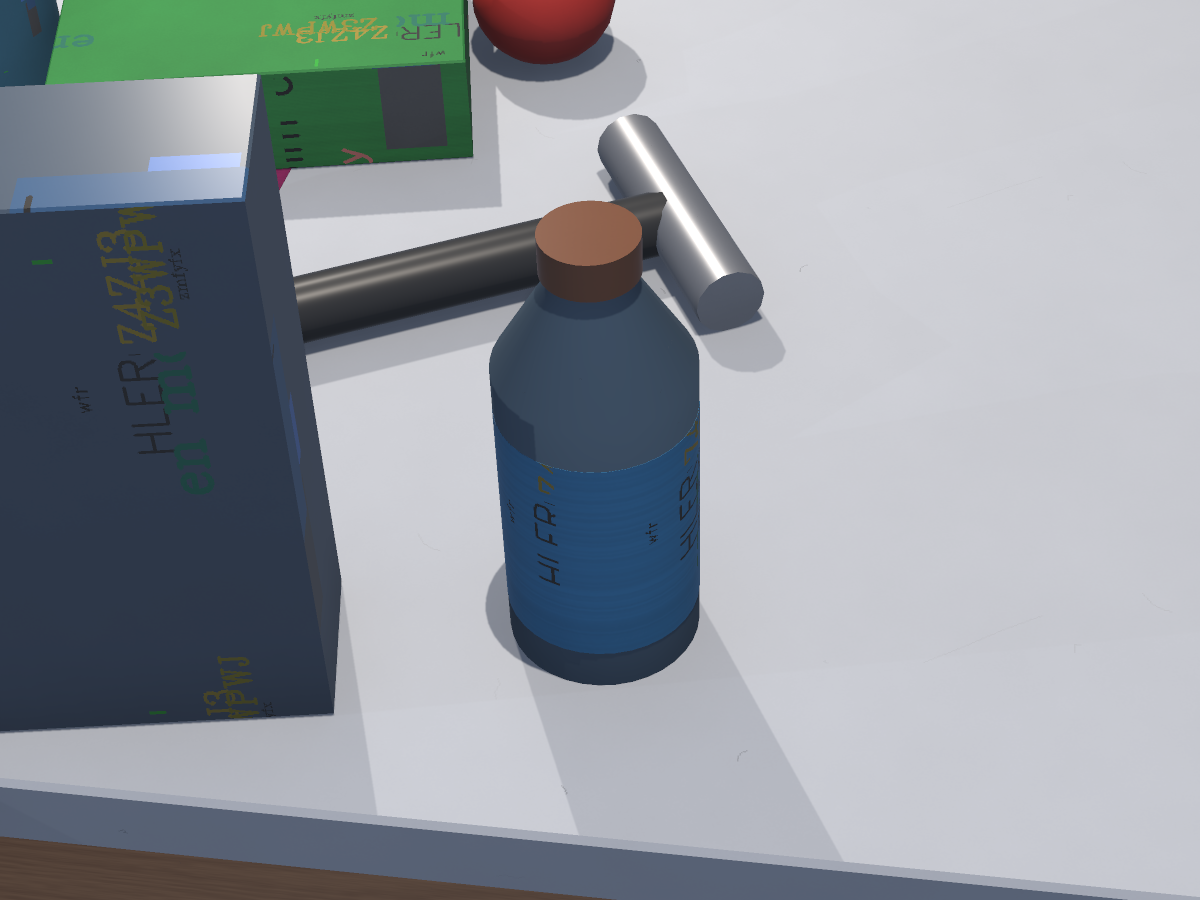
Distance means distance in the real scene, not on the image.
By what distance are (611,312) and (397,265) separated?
21.8 centimetres

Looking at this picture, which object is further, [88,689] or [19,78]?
[19,78]

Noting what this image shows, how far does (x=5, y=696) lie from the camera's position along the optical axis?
681 millimetres

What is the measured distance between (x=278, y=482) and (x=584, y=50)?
38.1 cm

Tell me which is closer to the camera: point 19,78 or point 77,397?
point 77,397

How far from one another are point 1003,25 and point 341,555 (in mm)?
415

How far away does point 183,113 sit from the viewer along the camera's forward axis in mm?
587

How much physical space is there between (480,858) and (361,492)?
0.155 meters

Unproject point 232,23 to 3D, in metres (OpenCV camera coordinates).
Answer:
(-0.151, -0.175, 0.906)

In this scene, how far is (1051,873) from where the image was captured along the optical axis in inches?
25.28

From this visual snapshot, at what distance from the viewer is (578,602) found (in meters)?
0.675

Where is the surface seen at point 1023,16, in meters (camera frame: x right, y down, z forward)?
(0.188, -0.192, 0.979)

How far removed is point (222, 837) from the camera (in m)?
0.681

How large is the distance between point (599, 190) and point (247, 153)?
33.5 cm

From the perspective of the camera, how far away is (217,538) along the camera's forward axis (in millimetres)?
639

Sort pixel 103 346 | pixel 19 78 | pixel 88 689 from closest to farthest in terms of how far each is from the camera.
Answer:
pixel 103 346
pixel 88 689
pixel 19 78

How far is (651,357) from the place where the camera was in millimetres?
628

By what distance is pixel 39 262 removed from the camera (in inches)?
22.38

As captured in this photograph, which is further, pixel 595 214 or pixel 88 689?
pixel 88 689

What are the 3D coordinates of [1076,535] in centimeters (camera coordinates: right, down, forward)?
(16.0, 2.9, 74.2)

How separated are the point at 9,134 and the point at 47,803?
21.8 centimetres

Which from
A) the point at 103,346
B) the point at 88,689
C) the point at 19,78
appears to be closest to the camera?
the point at 103,346

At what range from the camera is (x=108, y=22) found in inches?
35.81
